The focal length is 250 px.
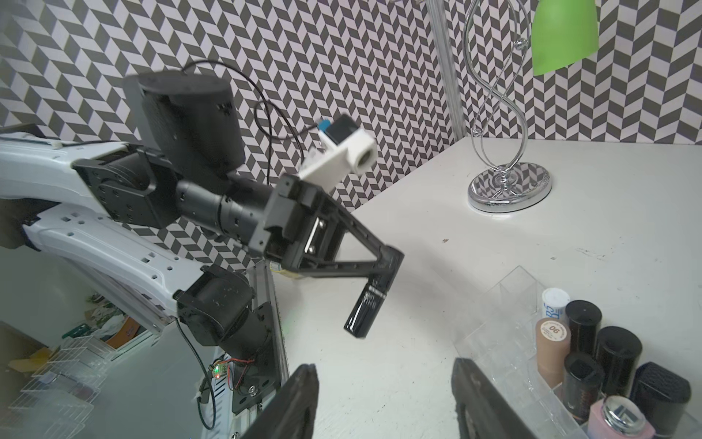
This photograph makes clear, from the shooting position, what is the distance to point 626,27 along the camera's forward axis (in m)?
0.403

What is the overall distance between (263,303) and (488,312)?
405 mm

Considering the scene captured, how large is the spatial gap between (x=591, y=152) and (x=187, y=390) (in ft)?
2.792

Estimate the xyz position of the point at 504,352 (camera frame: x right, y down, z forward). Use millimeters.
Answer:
(147, 125, 270)

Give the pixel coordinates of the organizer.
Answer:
(509, 293)

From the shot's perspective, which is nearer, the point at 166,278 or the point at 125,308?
the point at 166,278

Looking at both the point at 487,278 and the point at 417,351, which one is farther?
the point at 487,278

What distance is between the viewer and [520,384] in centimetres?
24.2

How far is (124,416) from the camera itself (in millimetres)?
408

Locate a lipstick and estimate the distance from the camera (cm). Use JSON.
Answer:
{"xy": [366, 307], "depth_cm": 19.5}

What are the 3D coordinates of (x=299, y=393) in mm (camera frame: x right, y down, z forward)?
(-22, 46, 73)

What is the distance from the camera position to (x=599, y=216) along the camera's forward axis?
36.6 cm

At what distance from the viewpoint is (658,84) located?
402mm

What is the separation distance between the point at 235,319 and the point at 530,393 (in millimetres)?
361

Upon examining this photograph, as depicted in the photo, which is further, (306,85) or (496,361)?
(306,85)

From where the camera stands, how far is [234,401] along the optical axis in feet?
1.094

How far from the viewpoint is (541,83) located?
553 millimetres

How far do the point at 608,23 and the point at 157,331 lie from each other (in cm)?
106.9

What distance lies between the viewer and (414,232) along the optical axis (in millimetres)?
505
